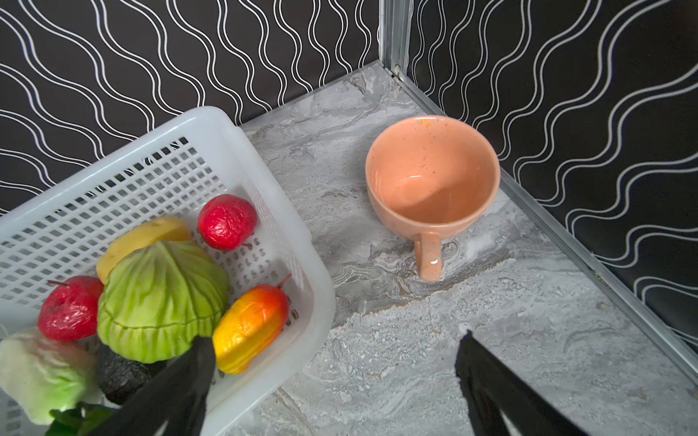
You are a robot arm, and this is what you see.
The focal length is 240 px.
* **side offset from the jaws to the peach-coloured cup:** Right 116 millimeters.
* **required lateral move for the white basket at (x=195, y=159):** Left.
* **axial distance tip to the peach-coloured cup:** 215 millimeters.
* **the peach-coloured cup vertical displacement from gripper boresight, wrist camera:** Up 5 millimeters.
